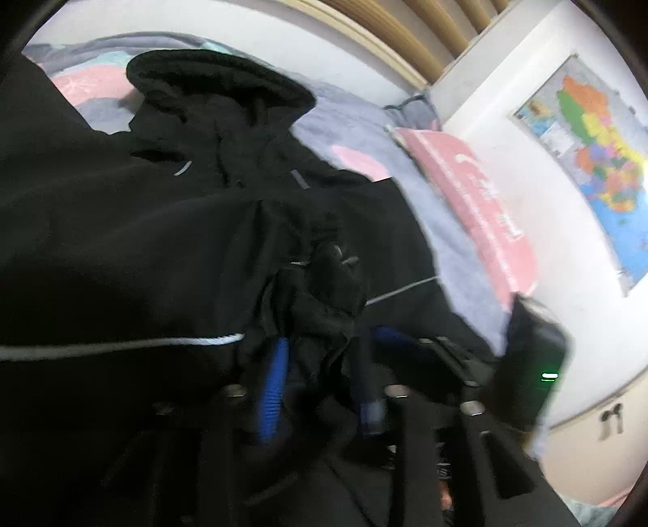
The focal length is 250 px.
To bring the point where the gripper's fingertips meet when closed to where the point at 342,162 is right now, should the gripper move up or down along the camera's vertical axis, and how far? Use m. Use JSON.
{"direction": "up", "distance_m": 0.223}

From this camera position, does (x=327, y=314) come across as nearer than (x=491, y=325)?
Yes

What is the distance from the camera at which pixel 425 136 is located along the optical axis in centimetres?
68.0

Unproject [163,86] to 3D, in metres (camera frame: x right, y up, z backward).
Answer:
(-0.190, 0.222, -0.188)

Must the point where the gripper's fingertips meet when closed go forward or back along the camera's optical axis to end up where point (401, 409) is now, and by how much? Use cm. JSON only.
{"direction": "back", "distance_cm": 6.5}

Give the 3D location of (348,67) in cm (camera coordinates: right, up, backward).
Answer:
(8.5, 67.1, -61.1)

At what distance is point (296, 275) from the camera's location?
0.167 meters

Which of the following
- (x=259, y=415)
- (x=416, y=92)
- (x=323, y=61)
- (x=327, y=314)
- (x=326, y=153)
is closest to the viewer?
(x=259, y=415)

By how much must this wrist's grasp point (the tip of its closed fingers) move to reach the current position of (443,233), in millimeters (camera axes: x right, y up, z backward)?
(256, 116, -348)

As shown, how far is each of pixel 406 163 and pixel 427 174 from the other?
0.097 metres

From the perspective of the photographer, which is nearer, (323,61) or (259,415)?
(259,415)

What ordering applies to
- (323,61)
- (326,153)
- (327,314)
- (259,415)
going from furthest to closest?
1. (323,61)
2. (326,153)
3. (327,314)
4. (259,415)

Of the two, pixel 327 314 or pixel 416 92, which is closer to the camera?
pixel 327 314

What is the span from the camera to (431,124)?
767 millimetres

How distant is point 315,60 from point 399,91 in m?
0.389

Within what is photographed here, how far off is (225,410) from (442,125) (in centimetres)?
106.8

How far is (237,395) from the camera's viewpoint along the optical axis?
72 millimetres

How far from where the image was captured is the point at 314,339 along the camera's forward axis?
14.8 centimetres

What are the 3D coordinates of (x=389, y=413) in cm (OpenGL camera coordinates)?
(2.1, -4.5, -6.8)

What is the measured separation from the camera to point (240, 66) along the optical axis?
0.233m

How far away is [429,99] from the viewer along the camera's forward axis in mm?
754

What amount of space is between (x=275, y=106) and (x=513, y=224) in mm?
766

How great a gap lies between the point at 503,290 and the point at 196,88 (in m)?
0.753

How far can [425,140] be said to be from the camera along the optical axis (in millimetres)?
665

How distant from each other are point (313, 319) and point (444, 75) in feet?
3.672

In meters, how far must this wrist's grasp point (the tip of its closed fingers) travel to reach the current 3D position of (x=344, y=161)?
0.356

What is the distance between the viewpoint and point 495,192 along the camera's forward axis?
0.651 meters
